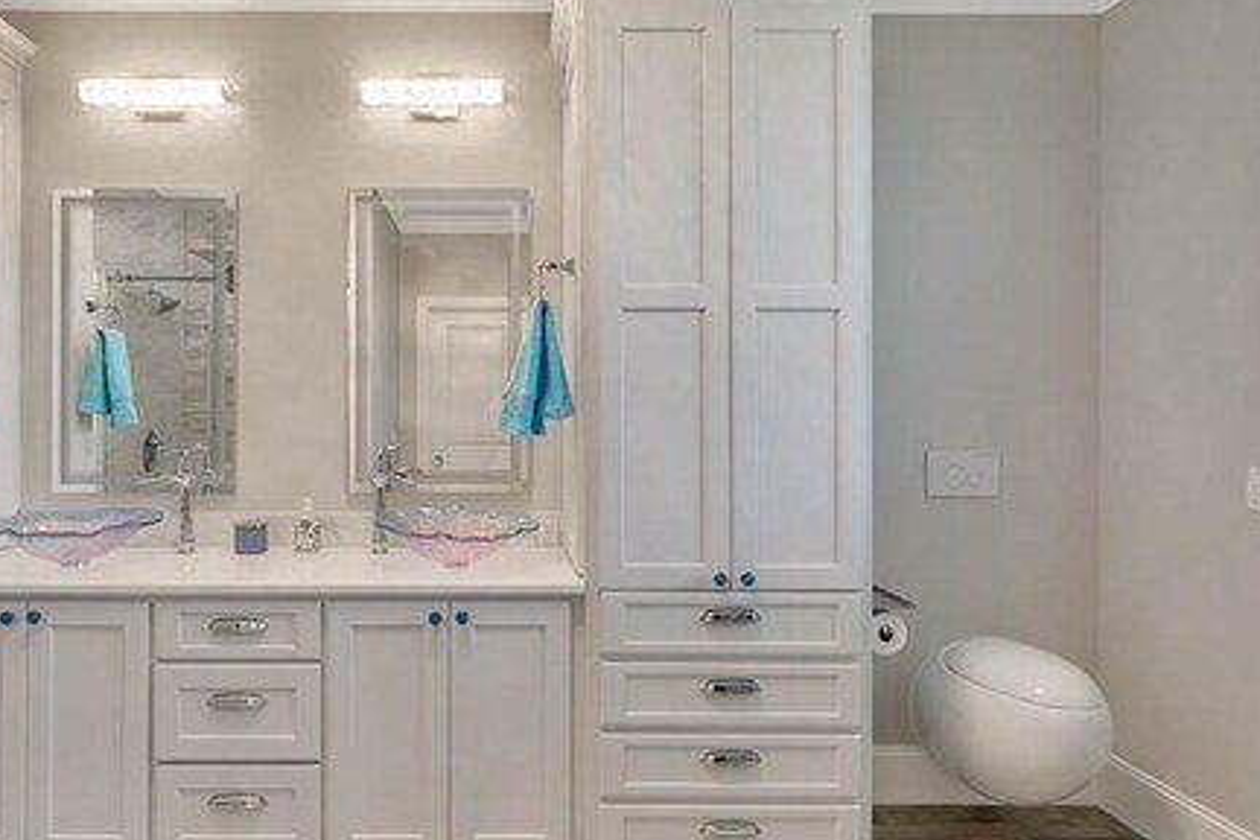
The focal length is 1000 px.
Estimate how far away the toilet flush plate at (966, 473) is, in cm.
317.0
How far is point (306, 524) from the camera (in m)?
3.059
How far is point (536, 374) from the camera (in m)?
2.743
